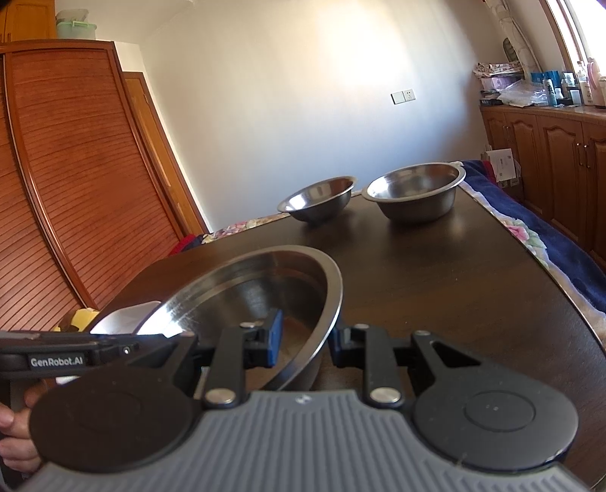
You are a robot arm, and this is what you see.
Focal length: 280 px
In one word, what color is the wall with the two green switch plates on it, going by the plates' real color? White
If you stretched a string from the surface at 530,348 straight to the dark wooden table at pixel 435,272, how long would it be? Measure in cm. 11 centimeters
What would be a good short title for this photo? Gripper and metal bowls
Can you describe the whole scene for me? A black gripper labeled GenRobot.AI is in the foreground, by a shiny metal bowl on a dark brown surface, with two more metal bowls farther back. Behind them are a pale wall, a reddish-brown louvered wardrobe on the left, and wooden cabinets by a window on the right. Floral and dark blue fabric shows around the edges of the surface.
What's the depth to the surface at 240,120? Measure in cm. 207 centimeters
